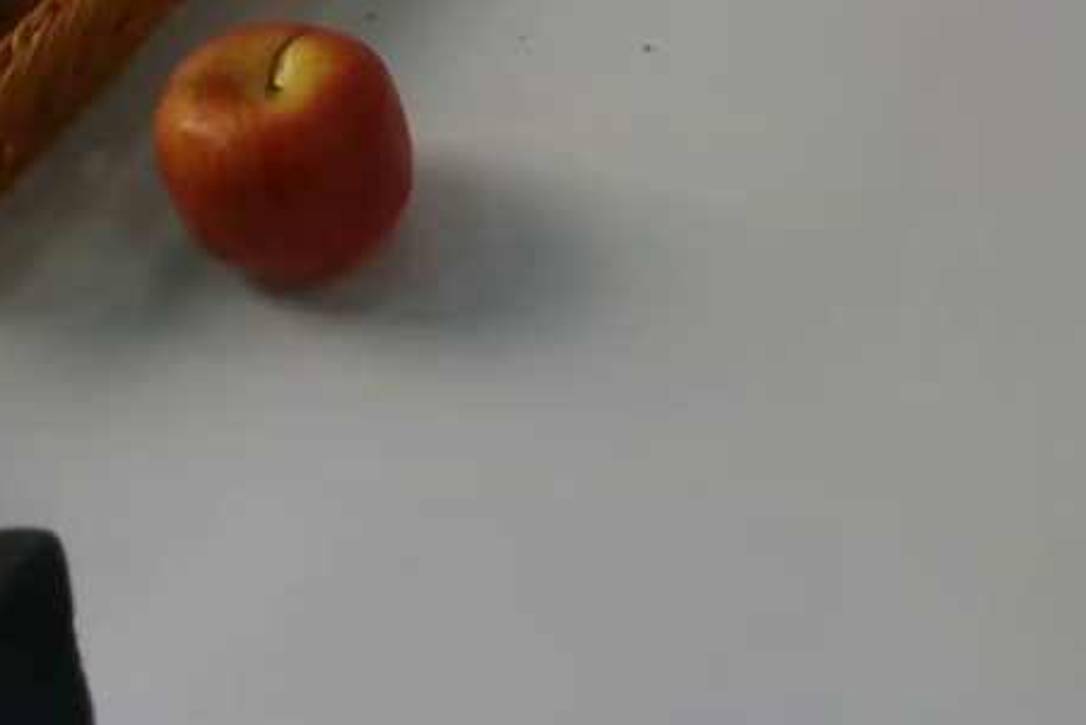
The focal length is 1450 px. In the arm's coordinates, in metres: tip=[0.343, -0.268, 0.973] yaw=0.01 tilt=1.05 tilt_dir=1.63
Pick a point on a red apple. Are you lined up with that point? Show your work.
Red apple: at (280, 124)
Where the gripper would land, going straight down: below the picture
Gap right in the picture ≈ -0.116 m
Gap up in the picture ≈ 0.236 m
Picture right, in the arm's axes = (cos(yaw), sin(yaw)) = (cos(0.01), sin(0.01)) = (1.000, 0.010)
Picture up, in the arm's axes = (-sin(yaw), cos(yaw)) = (-0.010, 1.000)
Move = gap right × picture right + gap up × picture up = -0.116 × (1.000, 0.010) + 0.236 × (-0.010, 1.000) = (-0.118, 0.235) m
Goal = tip + move = (0.343, -0.268) + (-0.118, 0.235) = (0.225, -0.033) m
Distance to move = √((-0.118)² + 0.235²) = 0.263 m
Lined up (within 0.02 m)? 0.263 ≥ 0.02, so no
